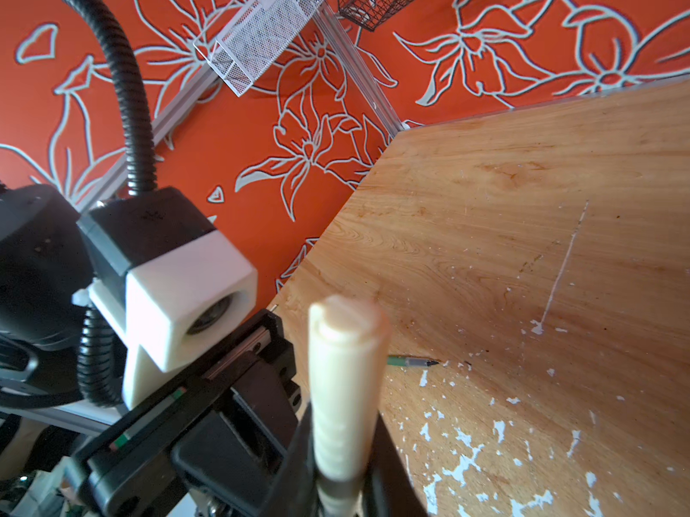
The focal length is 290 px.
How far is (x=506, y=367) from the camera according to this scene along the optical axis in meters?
0.318

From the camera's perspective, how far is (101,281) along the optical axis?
9.3cm

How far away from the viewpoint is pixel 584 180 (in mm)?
380

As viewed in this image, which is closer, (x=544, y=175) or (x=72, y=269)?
(x=72, y=269)

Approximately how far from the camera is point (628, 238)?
310 mm

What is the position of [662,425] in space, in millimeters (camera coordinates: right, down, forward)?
(241, 119, 227)

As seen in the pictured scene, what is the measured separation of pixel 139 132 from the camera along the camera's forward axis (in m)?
0.113

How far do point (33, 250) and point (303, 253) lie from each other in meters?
0.704

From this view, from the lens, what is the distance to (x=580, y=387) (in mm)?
270

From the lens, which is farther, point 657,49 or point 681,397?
point 657,49

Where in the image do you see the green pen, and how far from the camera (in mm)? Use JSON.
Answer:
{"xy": [412, 362], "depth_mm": 387}

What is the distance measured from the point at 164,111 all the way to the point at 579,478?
0.801 metres

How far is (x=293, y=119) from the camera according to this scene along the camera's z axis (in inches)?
29.01

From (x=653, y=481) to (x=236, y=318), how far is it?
31.2 centimetres

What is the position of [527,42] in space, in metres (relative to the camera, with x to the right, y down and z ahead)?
(0.308, -0.342, 0.483)

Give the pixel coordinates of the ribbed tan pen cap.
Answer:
(346, 358)

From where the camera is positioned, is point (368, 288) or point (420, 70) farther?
point (420, 70)

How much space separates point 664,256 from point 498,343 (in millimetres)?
170

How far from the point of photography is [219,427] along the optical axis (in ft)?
0.404
